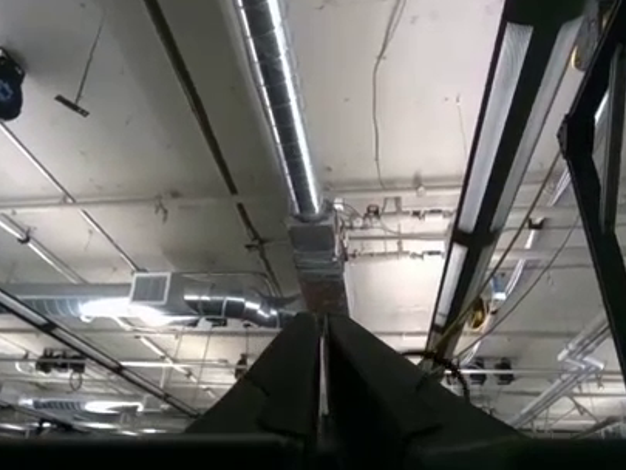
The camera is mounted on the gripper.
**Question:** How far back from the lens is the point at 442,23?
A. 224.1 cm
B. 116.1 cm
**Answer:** A.

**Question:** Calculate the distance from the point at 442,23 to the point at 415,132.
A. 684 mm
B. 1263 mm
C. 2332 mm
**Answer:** A.

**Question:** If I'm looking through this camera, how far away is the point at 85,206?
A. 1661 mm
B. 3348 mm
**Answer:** B.

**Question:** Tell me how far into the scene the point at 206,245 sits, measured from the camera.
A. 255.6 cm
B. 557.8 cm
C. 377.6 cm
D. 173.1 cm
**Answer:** C.

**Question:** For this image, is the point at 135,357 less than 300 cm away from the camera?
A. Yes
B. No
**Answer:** B.

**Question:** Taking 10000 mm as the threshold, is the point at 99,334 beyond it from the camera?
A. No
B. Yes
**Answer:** A.

